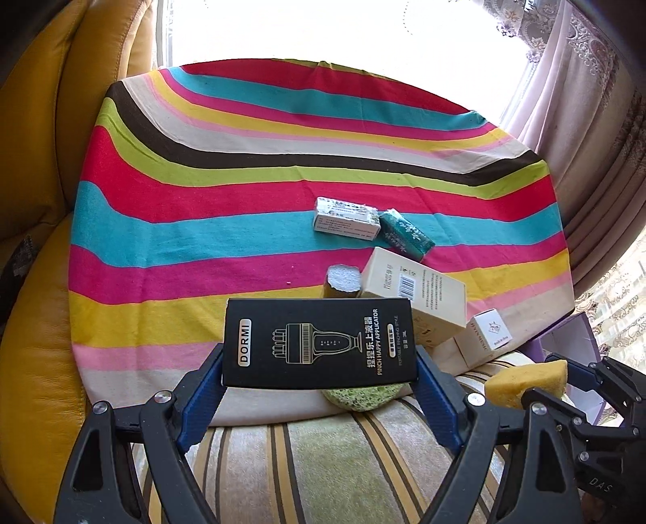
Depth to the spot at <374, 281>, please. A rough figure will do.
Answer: Approximately 19 cm.
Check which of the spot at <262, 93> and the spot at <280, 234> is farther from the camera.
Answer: The spot at <262, 93>.
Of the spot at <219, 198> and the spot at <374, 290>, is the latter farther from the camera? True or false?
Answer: False.
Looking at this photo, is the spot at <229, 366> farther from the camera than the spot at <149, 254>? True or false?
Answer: False.
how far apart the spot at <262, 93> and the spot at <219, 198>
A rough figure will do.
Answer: Roughly 32 cm in a straight line.
